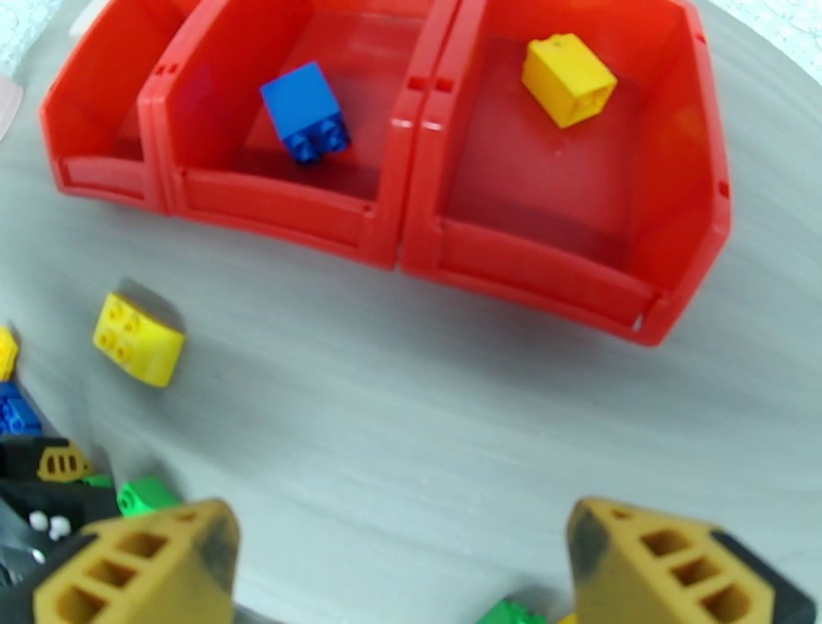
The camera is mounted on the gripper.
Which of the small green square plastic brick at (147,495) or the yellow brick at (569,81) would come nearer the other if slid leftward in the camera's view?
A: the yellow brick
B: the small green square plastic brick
A: the yellow brick
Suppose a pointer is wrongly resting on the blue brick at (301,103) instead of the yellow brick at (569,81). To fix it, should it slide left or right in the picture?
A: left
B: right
B: right
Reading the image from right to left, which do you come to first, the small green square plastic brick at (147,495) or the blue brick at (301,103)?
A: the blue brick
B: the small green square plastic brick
A: the blue brick
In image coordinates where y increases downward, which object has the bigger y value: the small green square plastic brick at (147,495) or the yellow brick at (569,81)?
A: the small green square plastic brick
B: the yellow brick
A: the small green square plastic brick
